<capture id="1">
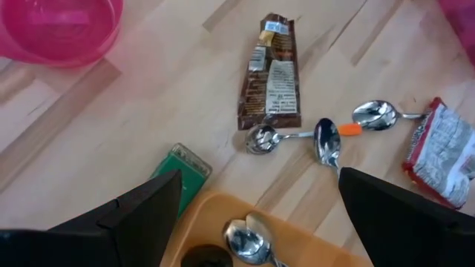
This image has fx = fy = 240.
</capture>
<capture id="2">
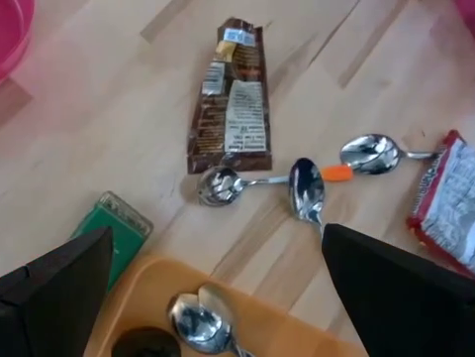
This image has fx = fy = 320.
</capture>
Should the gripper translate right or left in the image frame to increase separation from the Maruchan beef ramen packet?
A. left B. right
A. left
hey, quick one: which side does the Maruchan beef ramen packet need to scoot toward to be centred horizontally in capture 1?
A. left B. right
A. left
